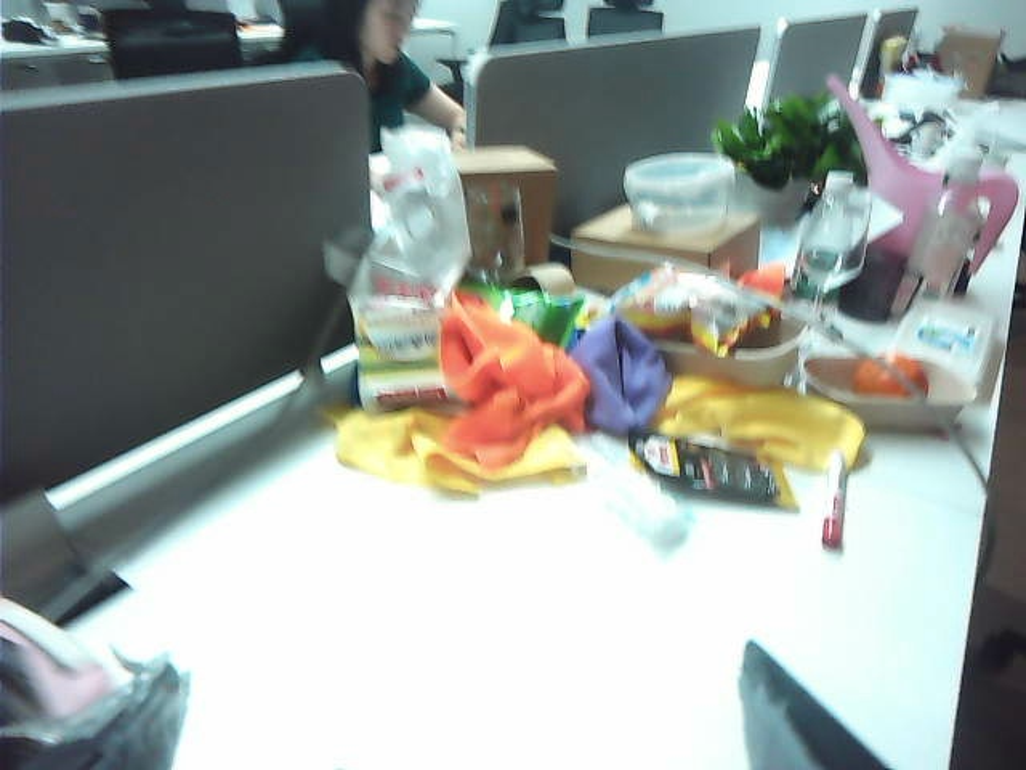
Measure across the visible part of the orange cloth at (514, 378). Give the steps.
Real size ~ 14.2 cm
Endpoints: (512, 321), (519, 458)
Apparent size = sqrt((519 - 512)**2 + (458 - 321)**2) = 137 px
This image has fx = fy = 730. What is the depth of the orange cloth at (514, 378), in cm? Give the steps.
Depth = focal length * real size / apparent size = 730 * 14.2 / 137 = 75.7 cm
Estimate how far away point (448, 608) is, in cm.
57.1
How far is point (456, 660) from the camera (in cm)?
53.0
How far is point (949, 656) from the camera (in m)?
0.55
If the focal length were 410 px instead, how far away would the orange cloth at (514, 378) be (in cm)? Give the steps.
Depth = focal length * real size / apparent size = 410 * 14.2 / 137 = 42.5 cm
